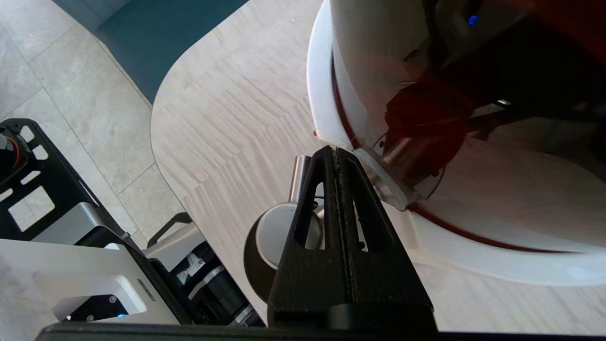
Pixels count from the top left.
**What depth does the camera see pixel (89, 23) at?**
Depth: 920 millimetres.

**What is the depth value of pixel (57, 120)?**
Its depth is about 1416 millimetres.

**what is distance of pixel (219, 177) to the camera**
It's 393 millimetres away.

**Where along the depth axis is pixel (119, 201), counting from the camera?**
Its depth is about 1251 millimetres.

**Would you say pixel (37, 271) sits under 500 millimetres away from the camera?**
Yes.

